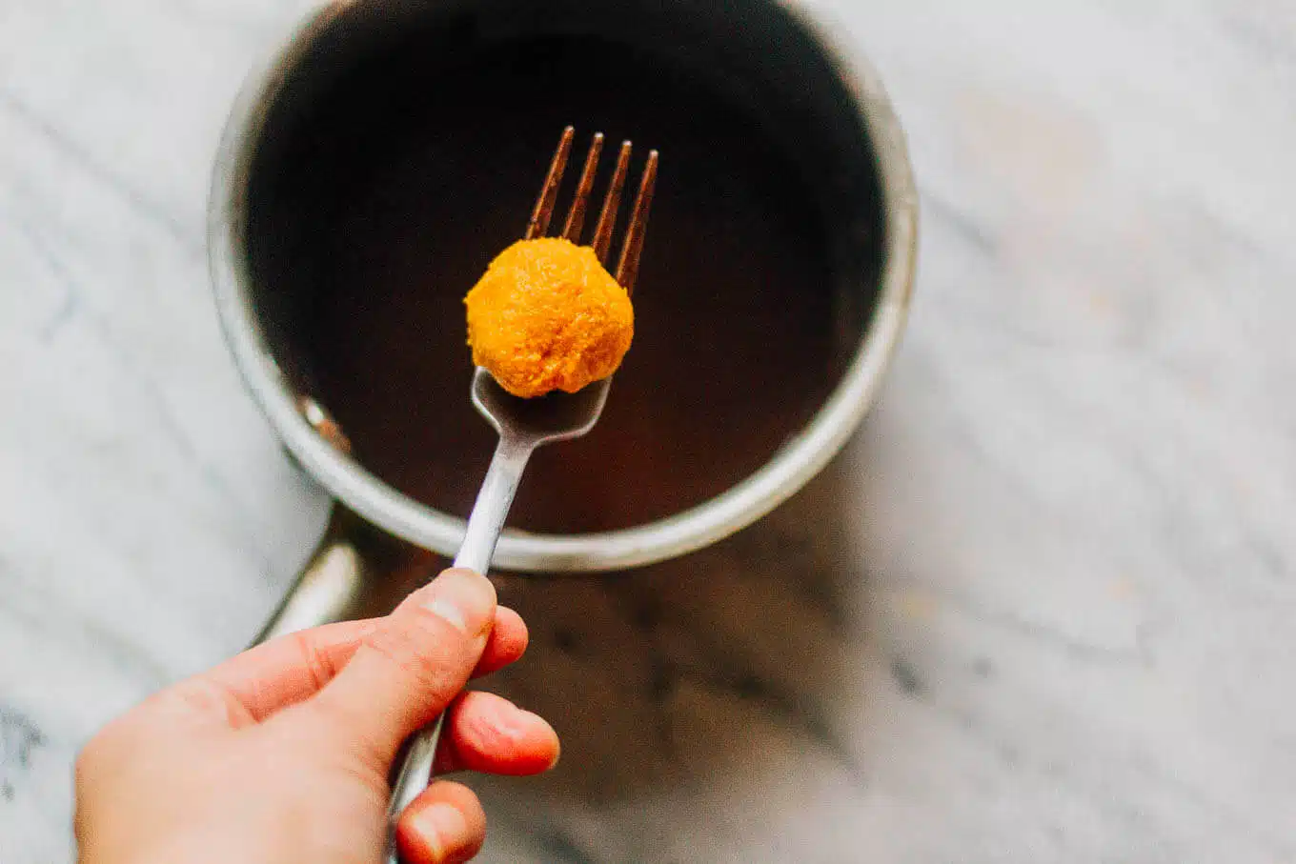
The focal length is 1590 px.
1. Would you mind estimating how wide the orange ball is (centimeters)?
Approx. 2.7 cm
2. Work out how far the orange ball is from the camera's viewpoint. Answer in centimeters.
Approx. 25.5 cm
